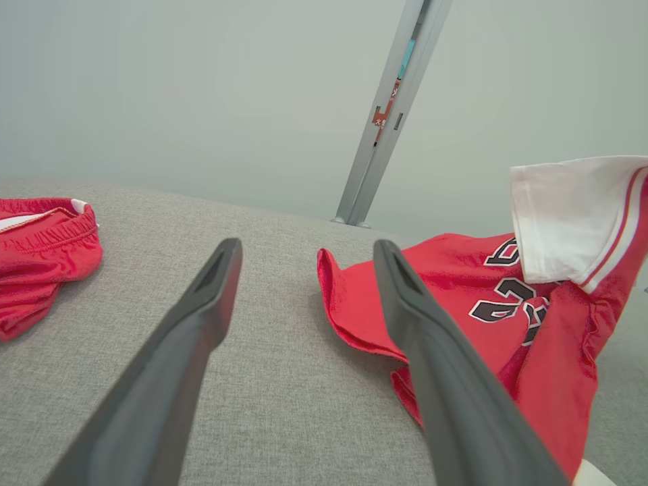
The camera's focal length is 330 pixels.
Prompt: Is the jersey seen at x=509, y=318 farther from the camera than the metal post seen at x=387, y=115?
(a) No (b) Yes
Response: a

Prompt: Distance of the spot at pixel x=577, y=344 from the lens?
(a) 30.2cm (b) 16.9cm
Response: a

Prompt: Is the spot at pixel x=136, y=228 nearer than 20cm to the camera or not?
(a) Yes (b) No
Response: b

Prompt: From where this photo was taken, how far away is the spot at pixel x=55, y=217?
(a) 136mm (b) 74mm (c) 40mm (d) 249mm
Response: d

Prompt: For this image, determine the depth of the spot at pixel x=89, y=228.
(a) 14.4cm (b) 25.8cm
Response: b

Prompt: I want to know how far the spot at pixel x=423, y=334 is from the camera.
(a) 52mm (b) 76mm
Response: b

